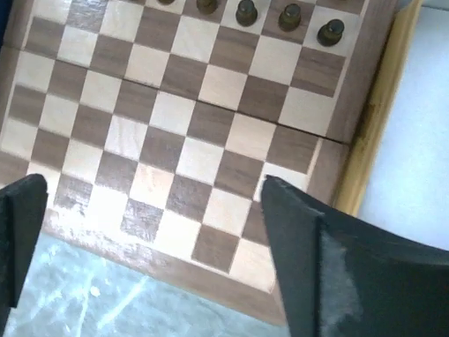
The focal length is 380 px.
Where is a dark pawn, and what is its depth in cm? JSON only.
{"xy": [331, 31], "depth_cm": 24.4}
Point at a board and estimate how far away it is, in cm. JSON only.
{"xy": [160, 102], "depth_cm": 29.7}
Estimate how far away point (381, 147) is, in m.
0.281
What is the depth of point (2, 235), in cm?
11.4
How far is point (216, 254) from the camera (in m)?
0.291
